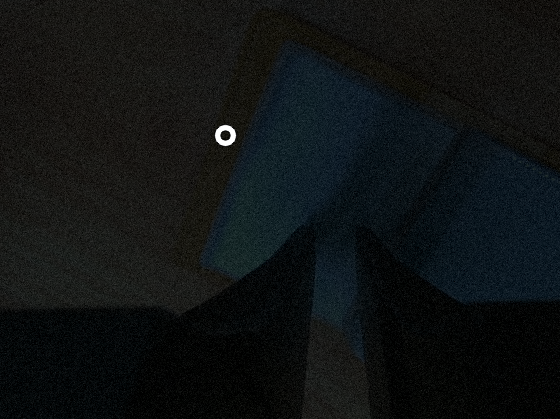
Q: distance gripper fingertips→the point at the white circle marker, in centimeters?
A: Roughly 5.1 centimetres
